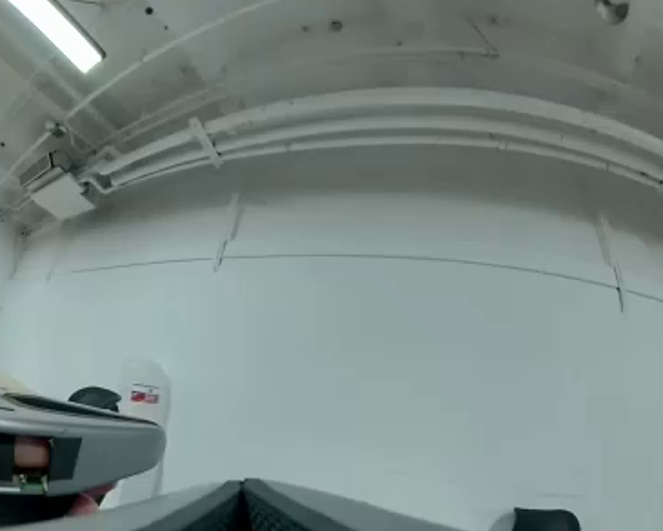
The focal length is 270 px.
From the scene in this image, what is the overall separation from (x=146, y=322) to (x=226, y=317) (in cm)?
71.5

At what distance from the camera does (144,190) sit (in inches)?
107.86

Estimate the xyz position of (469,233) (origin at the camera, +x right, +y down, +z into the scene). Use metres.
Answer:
(0.819, -0.211, 1.695)

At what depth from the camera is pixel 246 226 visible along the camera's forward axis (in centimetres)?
201.4

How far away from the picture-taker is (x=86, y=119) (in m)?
2.018

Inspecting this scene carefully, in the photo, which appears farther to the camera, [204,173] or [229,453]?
[204,173]

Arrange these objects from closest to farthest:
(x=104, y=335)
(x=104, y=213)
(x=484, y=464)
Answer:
(x=484, y=464), (x=104, y=335), (x=104, y=213)

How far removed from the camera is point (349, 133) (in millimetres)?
1752

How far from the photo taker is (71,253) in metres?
2.487

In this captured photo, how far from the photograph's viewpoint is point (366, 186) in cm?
203.0

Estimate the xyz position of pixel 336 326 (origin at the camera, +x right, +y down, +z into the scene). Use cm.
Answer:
(3.7, 32.0, 146.9)

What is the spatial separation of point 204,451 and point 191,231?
1.728 m

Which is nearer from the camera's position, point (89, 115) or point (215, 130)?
point (215, 130)

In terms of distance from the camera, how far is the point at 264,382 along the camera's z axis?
4.383 ft

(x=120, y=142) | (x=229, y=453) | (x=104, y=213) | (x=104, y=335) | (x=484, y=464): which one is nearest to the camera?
(x=484, y=464)

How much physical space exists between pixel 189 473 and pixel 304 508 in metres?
1.618

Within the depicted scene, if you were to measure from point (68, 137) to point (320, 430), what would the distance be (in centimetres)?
363.0

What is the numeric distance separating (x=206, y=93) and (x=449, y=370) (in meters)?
2.585

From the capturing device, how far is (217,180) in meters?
2.437

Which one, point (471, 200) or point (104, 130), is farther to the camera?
point (104, 130)

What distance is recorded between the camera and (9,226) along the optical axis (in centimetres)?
287.6

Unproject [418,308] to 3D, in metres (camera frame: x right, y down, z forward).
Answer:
(0.460, 0.207, 1.472)

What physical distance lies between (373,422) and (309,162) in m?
1.951
